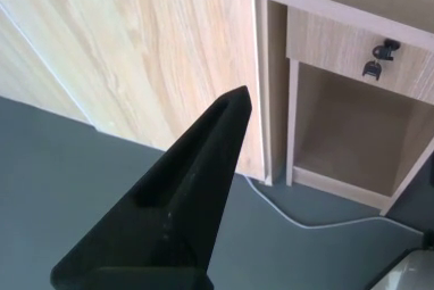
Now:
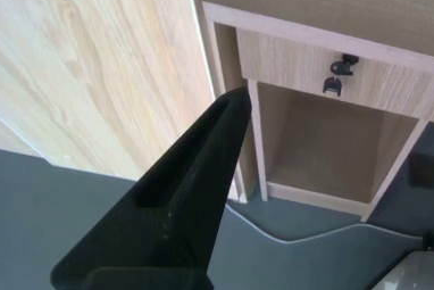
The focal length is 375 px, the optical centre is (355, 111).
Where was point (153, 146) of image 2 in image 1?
[194, 118]
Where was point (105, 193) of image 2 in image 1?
[138, 165]
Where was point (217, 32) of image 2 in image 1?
[269, 9]
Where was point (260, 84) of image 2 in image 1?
[302, 65]
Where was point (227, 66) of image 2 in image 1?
[273, 44]
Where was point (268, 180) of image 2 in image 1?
[295, 164]
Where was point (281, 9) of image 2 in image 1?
out of view
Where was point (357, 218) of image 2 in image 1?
[376, 212]
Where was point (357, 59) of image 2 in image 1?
[399, 45]
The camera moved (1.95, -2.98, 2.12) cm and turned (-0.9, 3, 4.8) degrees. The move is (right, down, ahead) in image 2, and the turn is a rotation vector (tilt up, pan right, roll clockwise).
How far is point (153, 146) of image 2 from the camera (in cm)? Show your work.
In image 1: (194, 118)
Lens distortion: small
With the camera's turn undone = (194, 118) rotated by (0.9, -3, -4.8) degrees = (171, 127)
Parallax in y = 127 - 146 = -19 px
Pixels from centre = 127 - 111 = 16 px
Depth = (focal length × move down - pixels from centre × move ahead) / parallax = (375 × (-2.98) - 16 × 2.12) / (-19) = (-1117.5 - 33.92) / (-19) = -1151.42 / (-19) = 60.6 cm
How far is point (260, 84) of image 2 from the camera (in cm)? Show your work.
In image 1: (302, 65)
Lens distortion: small
With the camera's turn undone = (302, 65) rotated by (0.9, -3, -4.8) degrees = (278, 64)
Parallax in y = 64 - 84 = -20 px
Pixels from centre = 64 - 111 = -47 px
Depth = (focal length × move down - pixels from centre × move ahead) / parallax = (375 × (-2.98) - (-47) × 2.12) / (-20) = (-1117.5 - (-99.64)) / (-20) = -1017.86 / (-20) = 50.9 cm
